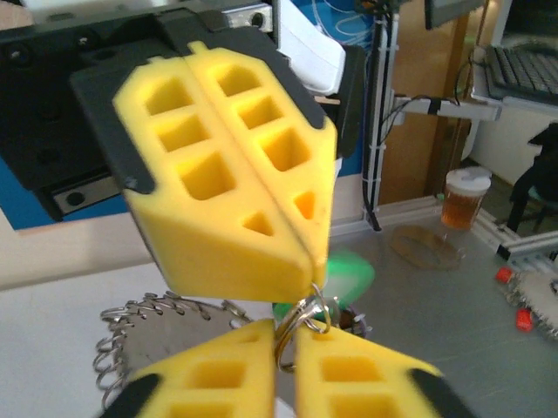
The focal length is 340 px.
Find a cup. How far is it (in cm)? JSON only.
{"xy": [467, 185], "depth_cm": 75.2}
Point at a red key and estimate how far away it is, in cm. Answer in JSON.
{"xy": [524, 322], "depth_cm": 59.1}
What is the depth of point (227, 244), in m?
0.066
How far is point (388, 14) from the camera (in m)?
0.615
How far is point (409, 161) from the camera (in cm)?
108.0
